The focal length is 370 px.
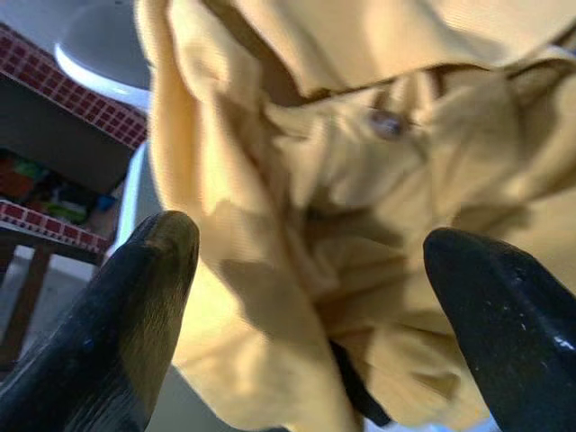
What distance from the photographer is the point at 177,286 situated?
0.282 ft

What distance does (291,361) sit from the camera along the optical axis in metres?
0.131

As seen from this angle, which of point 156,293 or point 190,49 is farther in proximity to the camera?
point 190,49

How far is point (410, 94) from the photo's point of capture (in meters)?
0.135

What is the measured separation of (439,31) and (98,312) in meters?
0.141

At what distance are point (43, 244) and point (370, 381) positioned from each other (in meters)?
1.060

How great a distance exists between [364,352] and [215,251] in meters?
0.070

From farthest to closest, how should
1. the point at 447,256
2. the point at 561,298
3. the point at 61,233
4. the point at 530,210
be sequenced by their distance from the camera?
the point at 61,233, the point at 530,210, the point at 447,256, the point at 561,298

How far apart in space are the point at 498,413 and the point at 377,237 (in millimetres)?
79

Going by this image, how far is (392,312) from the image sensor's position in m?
0.141

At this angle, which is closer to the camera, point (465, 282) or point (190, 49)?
point (465, 282)

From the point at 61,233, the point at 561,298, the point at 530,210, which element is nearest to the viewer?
the point at 561,298

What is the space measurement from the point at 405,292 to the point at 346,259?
0.085ft

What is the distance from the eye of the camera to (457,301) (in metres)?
0.089

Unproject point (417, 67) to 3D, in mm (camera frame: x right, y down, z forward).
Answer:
(48, -55, 133)

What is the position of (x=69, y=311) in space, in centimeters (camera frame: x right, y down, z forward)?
(-3.7, 1.6, 6.1)

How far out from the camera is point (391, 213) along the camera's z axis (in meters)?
0.143

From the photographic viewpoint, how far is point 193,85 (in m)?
0.134

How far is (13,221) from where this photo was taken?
0.986 m

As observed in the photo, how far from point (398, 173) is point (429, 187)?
0.044 feet

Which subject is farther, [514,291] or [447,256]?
[447,256]

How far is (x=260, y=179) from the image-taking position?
13.5 centimetres

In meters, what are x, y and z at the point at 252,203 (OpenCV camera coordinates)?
(-0.013, -0.004, 0.128)
